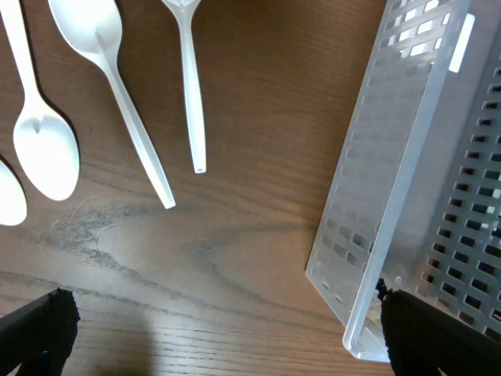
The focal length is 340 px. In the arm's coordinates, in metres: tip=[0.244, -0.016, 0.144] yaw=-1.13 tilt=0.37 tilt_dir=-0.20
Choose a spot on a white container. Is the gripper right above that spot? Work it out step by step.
White container: pixel (439, 218)
Where the gripper would land: (175, 200)
Error right in the picture ≈ 0.224 m
Error up in the picture ≈ -0.022 m
Picture right, in the arm's axes = (cos(yaw), sin(yaw)) = (cos(-1.13), sin(-1.13)) = (0.427, -0.904)
Picture up, in the arm's axes = (-sin(yaw), cos(yaw)) = (0.904, 0.427)
Move = error right * picture right + error up * picture up = 0.224 * (0.427, -0.904) + (-0.022) * (0.904, 0.427) = (0.076, -0.212) m
Goal = tip + move = (0.244, -0.016) + (0.076, -0.212) = (0.320, -0.228) m
Distance to move = sqrt(0.076^2 + (-0.212)^2) = 0.225 m
Lined up (within 0.02 m)? 0.225 >= 0.02, so no
